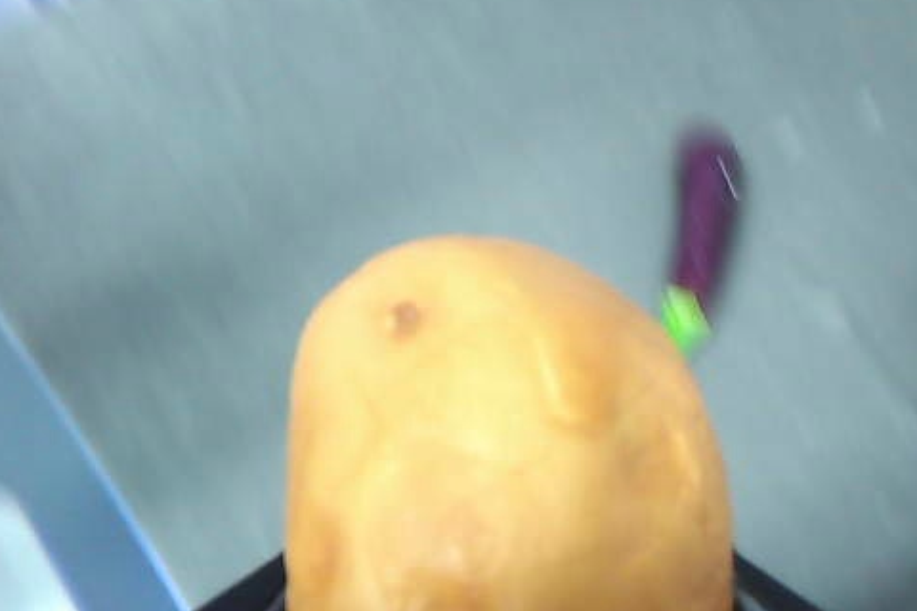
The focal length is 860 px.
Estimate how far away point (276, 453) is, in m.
0.511
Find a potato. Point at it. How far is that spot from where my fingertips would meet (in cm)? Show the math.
Where the fingertips would meet: at (522, 562), depth ≈ 13.4 cm
Potato: at (509, 552), depth ≈ 8.4 cm
Ahead = object depth - fingertip depth = 8.4 - 13.4 = -5.0 cm
Right of the fingertips ≈ -0.1 cm
Down from the fingertips ≈ -1.1 cm
Distance = √(ahead² + right² + down²) = √((-5.0)² + (-0.1)² + (-1.1)²) = 5.1 cm
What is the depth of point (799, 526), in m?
0.512
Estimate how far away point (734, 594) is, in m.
0.114
